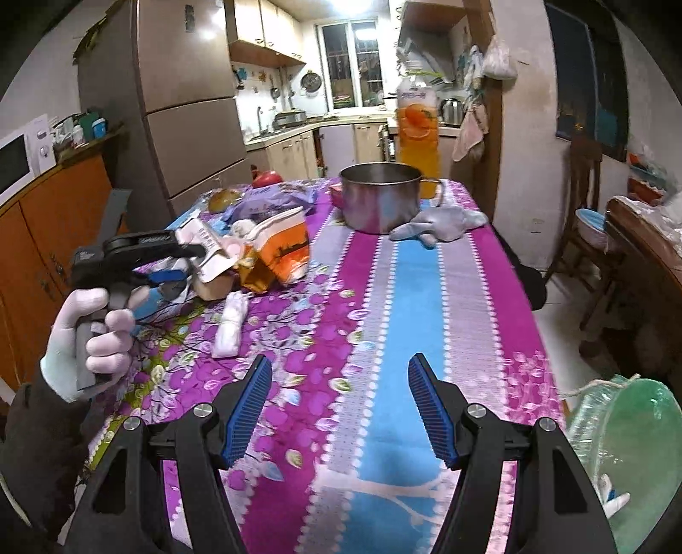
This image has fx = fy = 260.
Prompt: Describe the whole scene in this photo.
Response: A table with a colourful striped and flowered cloth stands in a home with a kitchen at the back. A metal pot, a bottle of orange liquid and a pile of packets are on the table, and two black gripper jaws with blue pads reach in from the bottom. On the left, a gloved hand holds another black gripping device.

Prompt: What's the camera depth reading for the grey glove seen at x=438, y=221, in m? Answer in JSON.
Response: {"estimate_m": 0.355}

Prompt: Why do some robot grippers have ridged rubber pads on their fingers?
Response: The ridges and soft rubber add grip, so held objects are less likely to slip.

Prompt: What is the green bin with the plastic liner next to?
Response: The table, on its right side.

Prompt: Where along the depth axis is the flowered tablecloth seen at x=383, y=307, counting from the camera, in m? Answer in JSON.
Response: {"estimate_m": 0.276}

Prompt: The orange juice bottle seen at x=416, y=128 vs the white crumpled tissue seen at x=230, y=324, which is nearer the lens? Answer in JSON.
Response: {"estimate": "white crumpled tissue"}

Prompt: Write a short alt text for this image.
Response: A black gripper with blue pads faces a colourful, cluttered table in a home kitchen.

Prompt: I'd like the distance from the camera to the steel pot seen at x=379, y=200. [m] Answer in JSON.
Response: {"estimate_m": 0.358}

